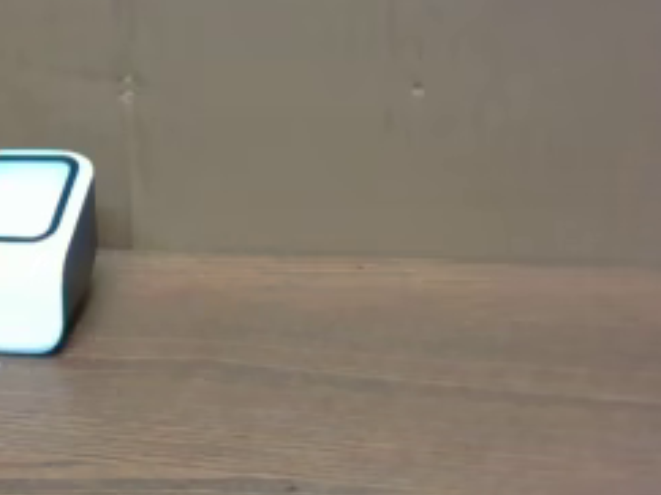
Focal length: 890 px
depth offset the point at (246, 145) relative to the point at (104, 368) - 138 mm
the point at (262, 28) distance to camera - 600 mm
the point at (102, 161) ↔ the point at (262, 28) distance - 150 mm
the point at (102, 161) or the point at (77, 352) in front - the point at (77, 352)
